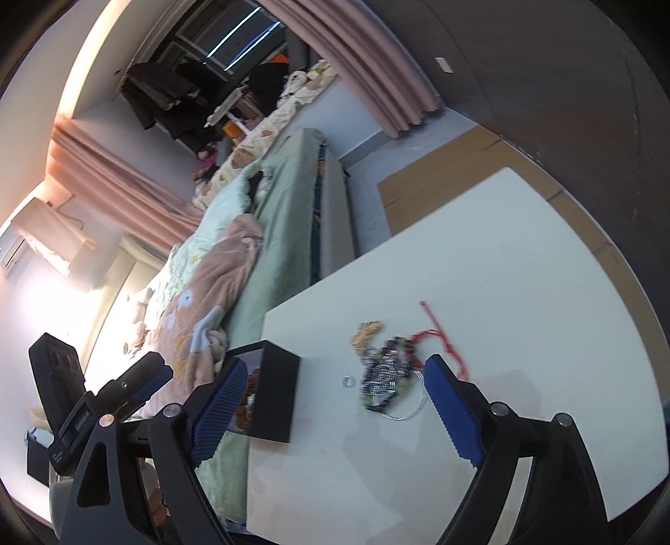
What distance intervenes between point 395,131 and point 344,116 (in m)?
0.356

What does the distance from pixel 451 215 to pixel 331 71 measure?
1511mm

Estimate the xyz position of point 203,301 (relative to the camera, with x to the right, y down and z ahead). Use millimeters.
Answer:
(-313, 34, 555)

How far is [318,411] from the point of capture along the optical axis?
0.262 meters

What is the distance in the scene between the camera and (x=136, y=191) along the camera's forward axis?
1520 mm

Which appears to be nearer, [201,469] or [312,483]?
[312,483]

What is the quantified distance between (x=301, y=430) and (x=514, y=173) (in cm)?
39.1

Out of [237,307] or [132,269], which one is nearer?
[237,307]

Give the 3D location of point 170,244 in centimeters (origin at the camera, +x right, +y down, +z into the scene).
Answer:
(-155.4, -40.2, 205.4)

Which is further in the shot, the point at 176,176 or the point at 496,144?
the point at 176,176

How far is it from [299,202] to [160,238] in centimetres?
194.1

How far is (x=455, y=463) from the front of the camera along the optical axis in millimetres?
145

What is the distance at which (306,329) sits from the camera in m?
0.350

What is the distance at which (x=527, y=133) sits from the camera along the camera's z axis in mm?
589

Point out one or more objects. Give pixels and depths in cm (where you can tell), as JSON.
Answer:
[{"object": "ring", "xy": [347, 382]}, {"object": "box", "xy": [276, 394], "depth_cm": 27.5}]

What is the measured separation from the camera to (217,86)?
179.9 centimetres

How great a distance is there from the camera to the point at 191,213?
1858 mm

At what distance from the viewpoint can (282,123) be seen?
142.5 centimetres
